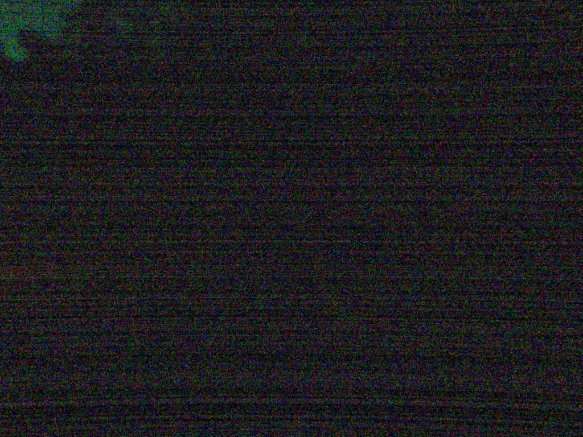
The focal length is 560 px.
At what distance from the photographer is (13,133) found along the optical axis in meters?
34.1

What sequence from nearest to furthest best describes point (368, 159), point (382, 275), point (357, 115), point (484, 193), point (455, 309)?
point (455, 309)
point (382, 275)
point (484, 193)
point (368, 159)
point (357, 115)

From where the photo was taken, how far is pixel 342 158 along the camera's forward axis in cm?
1906

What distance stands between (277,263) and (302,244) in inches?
68.5

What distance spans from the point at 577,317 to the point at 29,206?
21891mm

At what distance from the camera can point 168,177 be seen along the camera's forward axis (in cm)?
2204

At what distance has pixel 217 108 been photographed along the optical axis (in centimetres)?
3656

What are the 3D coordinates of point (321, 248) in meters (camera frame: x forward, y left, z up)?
(14.22, -0.74, -0.73)

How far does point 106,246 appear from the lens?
17264 mm

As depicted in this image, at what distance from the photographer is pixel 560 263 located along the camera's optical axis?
39.9 ft

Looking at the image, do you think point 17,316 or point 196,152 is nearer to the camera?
point 17,316

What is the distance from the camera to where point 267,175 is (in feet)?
65.6

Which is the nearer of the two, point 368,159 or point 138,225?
point 368,159

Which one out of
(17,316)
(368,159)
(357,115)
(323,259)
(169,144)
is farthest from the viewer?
(169,144)

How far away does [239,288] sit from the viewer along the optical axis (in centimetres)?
1095

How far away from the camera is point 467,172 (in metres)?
15.5

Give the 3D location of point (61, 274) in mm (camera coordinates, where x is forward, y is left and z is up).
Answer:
(12849, 5422, -1268)

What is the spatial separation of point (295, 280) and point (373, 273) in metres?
1.63

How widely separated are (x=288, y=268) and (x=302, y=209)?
4.21m

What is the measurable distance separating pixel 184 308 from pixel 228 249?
739cm

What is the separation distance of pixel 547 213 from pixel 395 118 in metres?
6.89

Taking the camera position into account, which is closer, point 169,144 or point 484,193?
point 484,193

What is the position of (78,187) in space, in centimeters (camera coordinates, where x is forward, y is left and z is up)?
(2314, 908, 128)
